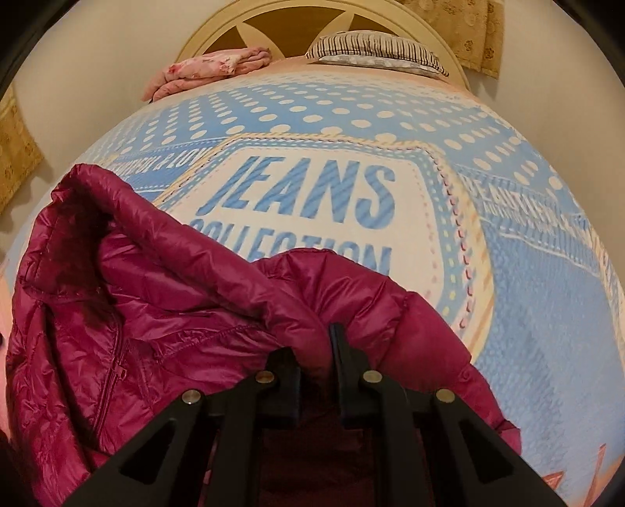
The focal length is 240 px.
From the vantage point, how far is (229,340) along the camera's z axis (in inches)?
4.35

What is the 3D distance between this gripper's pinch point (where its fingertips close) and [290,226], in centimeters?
9.0

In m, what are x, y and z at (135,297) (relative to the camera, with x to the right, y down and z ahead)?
(-0.118, 0.019, 0.124)

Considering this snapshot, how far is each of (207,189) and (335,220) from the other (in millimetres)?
140

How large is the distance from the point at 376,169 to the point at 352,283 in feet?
0.52

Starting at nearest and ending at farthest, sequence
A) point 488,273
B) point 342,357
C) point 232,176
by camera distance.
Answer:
point 342,357 → point 488,273 → point 232,176

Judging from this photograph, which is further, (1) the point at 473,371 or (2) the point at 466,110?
(2) the point at 466,110

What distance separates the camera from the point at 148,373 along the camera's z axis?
104 mm

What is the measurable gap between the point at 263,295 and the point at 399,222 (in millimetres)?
131

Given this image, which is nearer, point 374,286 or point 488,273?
point 374,286

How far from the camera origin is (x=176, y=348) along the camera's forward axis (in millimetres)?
111

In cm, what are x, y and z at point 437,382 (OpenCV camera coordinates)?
(5.6, 5.2, 8.9)

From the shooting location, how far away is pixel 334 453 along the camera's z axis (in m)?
0.08

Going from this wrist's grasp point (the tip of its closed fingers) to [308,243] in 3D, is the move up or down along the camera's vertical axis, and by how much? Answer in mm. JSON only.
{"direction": "up", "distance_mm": 54}

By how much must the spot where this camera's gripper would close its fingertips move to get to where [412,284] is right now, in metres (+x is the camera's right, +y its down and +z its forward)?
(0.064, -0.026, 0.021)

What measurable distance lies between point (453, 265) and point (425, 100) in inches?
19.76

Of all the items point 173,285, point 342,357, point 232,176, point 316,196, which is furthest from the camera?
point 232,176

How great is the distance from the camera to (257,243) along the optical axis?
17.5 centimetres

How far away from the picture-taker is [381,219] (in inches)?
7.17

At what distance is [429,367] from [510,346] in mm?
88

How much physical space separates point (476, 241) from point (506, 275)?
0.131 feet

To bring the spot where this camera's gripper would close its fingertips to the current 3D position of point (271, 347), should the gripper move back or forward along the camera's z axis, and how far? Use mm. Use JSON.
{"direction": "back", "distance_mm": 23}

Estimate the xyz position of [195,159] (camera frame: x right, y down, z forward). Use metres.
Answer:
(-0.159, -0.146, 0.264)

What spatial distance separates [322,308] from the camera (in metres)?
0.12

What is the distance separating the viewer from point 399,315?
11.2 cm

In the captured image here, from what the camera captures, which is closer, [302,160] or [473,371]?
[473,371]

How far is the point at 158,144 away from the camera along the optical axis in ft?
1.07
